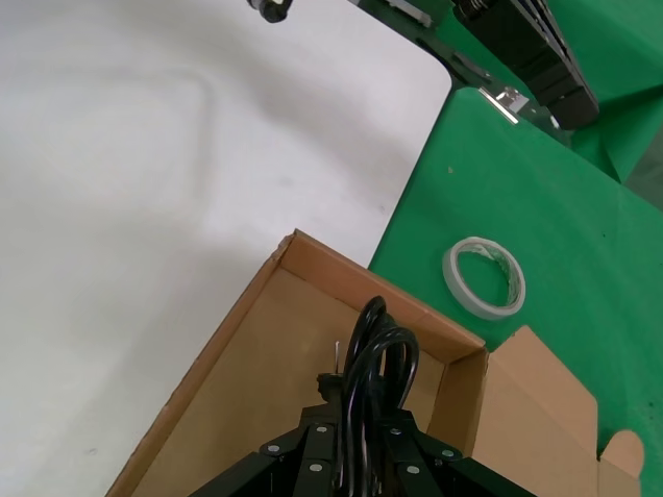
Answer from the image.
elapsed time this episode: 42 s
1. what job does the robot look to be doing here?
packing or unpacking a cable
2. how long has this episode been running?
It has been running for 42 s.
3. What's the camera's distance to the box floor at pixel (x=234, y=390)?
~288 millimetres
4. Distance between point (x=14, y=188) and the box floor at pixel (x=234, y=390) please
~223 millimetres
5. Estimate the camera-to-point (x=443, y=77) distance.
~595 millimetres
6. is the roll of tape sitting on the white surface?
No, the tape roll is on the green surface.
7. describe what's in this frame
A black gripper holds a bundled black cable over an open cardboard box, with a white surface on the left and a roll of tape on a green surface to the right.
